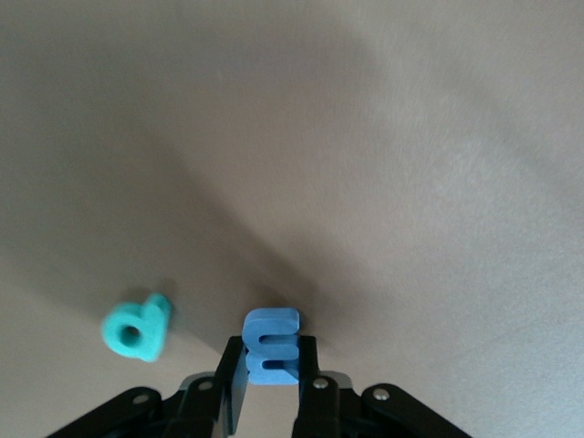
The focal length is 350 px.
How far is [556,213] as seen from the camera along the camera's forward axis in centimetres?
13.4

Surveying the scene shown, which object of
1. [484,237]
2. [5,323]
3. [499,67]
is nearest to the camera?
[499,67]

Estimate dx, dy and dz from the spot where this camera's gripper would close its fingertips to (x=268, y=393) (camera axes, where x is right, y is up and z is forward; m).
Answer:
(-0.002, -0.021, 0.008)

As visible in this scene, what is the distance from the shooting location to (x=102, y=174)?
0.446 ft

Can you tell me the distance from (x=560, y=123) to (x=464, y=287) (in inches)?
2.77

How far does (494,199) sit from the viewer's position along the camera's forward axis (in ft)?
0.44

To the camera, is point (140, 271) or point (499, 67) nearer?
point (499, 67)

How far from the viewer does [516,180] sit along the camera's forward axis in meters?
0.13

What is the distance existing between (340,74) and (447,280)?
92 millimetres

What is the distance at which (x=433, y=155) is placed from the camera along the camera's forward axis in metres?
0.13

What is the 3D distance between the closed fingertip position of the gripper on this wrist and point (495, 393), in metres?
0.11

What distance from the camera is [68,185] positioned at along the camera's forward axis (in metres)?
0.14

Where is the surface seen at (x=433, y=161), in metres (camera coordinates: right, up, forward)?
(0.051, 0.022, 0.129)

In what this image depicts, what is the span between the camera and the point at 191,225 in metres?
0.14

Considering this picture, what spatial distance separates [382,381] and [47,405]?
17.2 centimetres

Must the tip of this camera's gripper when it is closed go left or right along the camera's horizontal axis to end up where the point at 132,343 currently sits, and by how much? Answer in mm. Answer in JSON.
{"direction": "left", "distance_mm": 63}

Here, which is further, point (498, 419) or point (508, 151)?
point (498, 419)

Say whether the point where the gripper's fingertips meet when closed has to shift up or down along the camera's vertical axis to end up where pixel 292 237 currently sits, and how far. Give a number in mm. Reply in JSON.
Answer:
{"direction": "up", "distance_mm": 56}

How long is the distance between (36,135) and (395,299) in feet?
0.51

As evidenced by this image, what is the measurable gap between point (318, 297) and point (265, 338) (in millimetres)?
29

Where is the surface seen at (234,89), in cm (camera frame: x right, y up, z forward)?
(-2.1, 4.6, 12.3)

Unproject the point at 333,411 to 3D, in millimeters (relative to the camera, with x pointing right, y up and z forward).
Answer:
(11, -53, 98)

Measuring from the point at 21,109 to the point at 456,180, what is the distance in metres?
0.16

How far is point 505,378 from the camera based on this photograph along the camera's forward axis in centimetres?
16.3

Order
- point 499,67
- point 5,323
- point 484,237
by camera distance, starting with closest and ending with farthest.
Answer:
1. point 499,67
2. point 484,237
3. point 5,323

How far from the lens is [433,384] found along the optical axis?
0.546ft

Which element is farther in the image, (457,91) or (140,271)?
(140,271)
